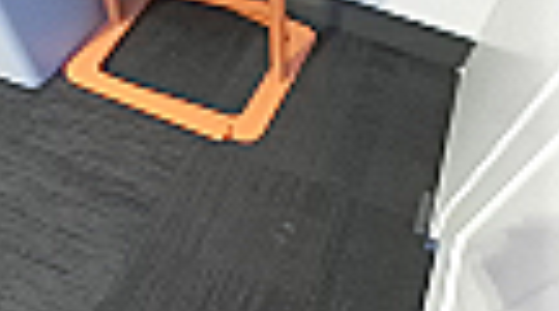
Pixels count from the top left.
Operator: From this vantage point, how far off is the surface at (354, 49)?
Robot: About 1250 millimetres.
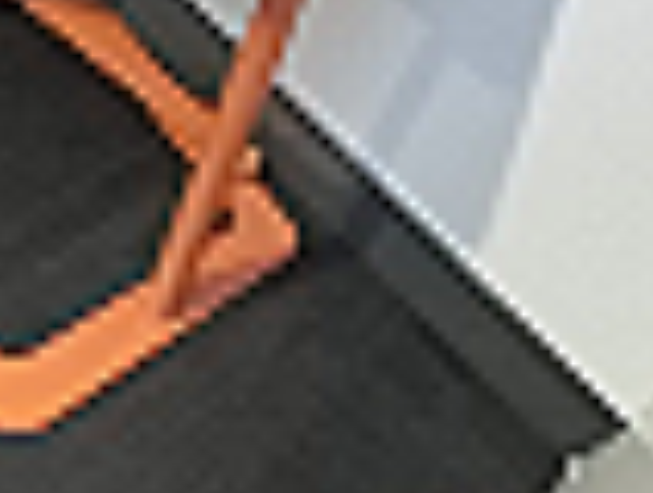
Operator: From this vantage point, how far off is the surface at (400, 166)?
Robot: About 1210 millimetres.
